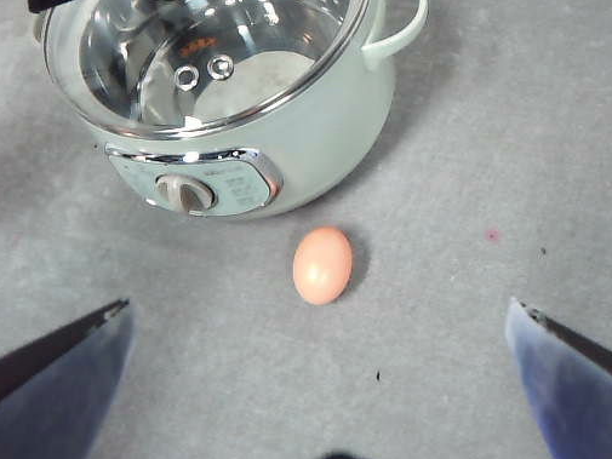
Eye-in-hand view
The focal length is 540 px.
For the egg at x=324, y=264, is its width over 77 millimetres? no
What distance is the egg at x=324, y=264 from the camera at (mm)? about 383 millimetres
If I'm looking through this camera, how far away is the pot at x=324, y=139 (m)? about 0.376 metres
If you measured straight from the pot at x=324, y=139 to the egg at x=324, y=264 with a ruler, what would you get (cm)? about 8.7 centimetres
